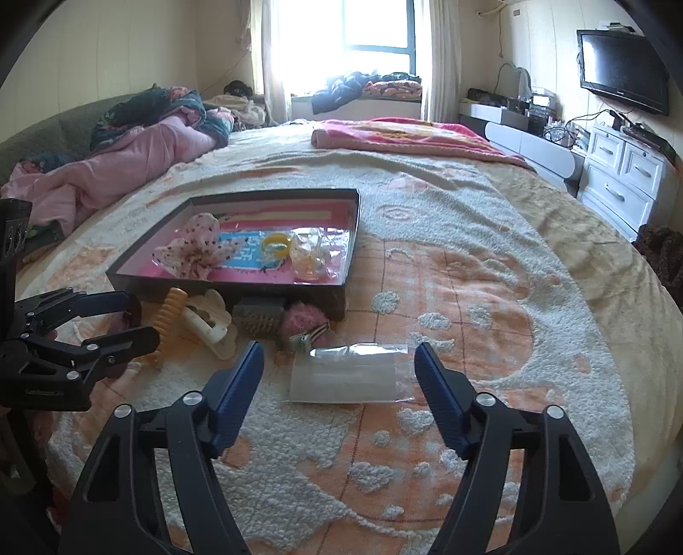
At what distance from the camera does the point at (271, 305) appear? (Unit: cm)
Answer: 20.1
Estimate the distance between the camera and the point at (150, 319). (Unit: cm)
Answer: 22.2
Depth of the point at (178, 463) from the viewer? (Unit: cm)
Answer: 4.3
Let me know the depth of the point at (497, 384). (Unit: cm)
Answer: 15.8
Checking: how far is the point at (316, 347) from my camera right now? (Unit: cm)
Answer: 19.1
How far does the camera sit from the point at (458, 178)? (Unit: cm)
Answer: 51.7
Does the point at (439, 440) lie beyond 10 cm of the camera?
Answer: Yes.
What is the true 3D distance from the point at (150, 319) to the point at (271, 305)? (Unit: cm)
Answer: 14.9
